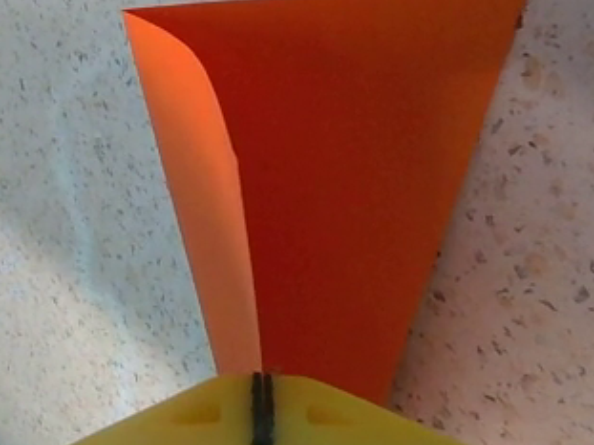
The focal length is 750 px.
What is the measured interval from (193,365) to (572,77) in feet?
0.566

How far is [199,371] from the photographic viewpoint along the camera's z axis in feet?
0.823

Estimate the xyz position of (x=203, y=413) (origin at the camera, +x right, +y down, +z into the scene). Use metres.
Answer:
(-0.010, 0.020, 0.082)

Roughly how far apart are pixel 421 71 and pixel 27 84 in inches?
8.50

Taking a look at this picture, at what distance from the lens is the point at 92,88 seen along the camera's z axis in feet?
0.806

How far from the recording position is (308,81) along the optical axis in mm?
112

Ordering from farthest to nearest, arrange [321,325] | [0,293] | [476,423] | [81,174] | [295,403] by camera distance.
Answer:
[0,293]
[81,174]
[476,423]
[321,325]
[295,403]

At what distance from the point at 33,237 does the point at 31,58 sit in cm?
9.7

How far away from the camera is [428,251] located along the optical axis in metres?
0.137

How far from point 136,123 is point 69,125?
0.053 m

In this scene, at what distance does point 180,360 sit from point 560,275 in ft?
0.522

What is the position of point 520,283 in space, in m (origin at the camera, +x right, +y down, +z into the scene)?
(0.040, 0.011, 0.138)

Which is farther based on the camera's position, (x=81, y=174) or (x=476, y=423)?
(x=81, y=174)

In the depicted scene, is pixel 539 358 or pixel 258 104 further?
pixel 539 358

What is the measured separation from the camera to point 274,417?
80 millimetres

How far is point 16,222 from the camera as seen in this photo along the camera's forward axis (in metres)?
0.355

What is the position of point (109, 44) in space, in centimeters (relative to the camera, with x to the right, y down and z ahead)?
(-5.8, -5.5, 22.6)

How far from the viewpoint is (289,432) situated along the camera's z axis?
3.04 inches

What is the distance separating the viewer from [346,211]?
12.4 cm

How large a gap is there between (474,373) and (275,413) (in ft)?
0.274

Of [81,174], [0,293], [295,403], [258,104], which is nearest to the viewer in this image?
[295,403]

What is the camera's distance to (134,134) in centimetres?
23.3
